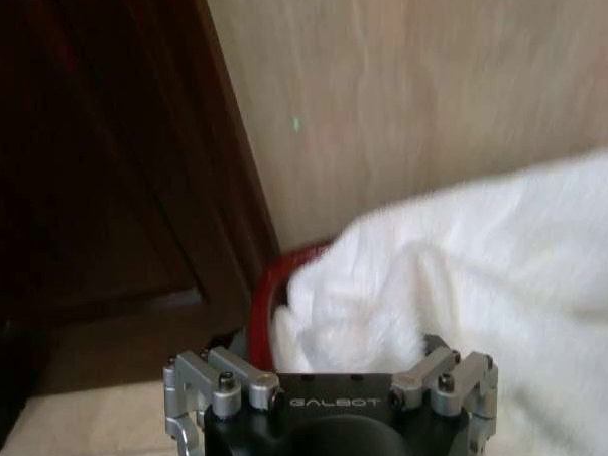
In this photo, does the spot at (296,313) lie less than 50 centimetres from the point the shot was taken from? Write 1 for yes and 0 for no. 1
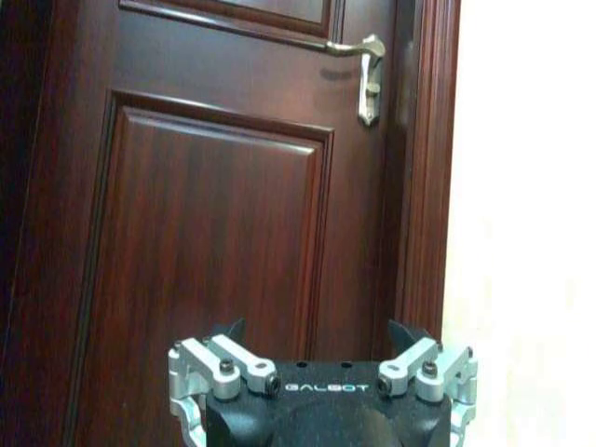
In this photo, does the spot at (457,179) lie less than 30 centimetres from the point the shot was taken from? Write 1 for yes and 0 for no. 0
